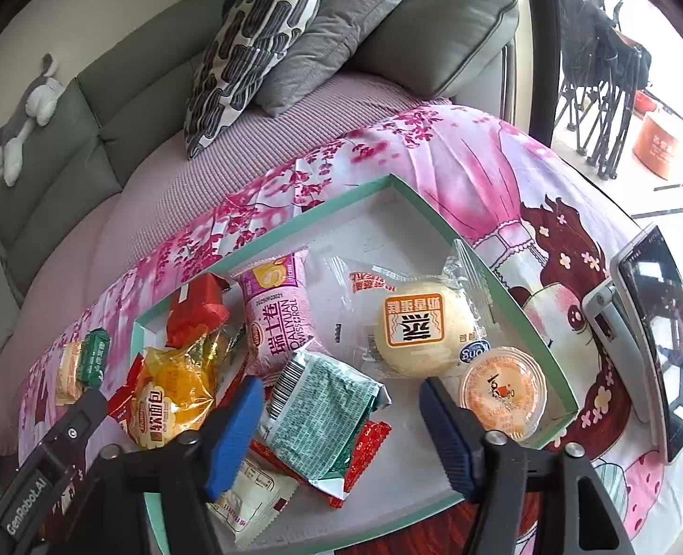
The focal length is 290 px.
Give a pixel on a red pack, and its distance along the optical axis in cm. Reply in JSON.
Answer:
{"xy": [196, 309], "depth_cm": 18.9}

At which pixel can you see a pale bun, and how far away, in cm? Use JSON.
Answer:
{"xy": [421, 327], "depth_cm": 14.1}

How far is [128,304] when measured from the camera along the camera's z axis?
305 millimetres

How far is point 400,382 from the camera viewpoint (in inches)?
6.74

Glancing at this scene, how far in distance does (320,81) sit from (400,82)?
143mm

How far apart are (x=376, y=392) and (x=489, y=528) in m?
0.097

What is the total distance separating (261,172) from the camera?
1.217ft

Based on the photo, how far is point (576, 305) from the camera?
0.161 metres

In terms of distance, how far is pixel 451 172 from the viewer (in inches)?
10.35

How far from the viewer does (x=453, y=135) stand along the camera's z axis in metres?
0.299

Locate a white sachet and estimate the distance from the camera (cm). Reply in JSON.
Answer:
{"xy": [258, 498], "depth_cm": 13.3}

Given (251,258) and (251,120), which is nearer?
(251,258)

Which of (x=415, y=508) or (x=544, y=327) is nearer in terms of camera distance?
(x=415, y=508)

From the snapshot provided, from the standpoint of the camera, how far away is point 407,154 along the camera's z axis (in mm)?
294

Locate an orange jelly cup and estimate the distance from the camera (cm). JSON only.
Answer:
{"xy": [503, 393], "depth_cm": 11.7}

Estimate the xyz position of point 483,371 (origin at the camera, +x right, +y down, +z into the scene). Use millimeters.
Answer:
(71, 46, 126)

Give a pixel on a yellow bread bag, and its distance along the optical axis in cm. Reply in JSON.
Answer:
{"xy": [171, 394], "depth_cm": 14.2}

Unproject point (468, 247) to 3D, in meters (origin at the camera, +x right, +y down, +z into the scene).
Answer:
(0.084, -0.021, 0.179)

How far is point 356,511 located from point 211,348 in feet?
0.482

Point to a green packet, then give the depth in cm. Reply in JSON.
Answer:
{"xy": [322, 423], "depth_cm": 13.0}

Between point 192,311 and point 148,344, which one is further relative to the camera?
point 148,344

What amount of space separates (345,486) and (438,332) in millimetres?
105

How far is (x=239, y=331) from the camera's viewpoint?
21.3 cm
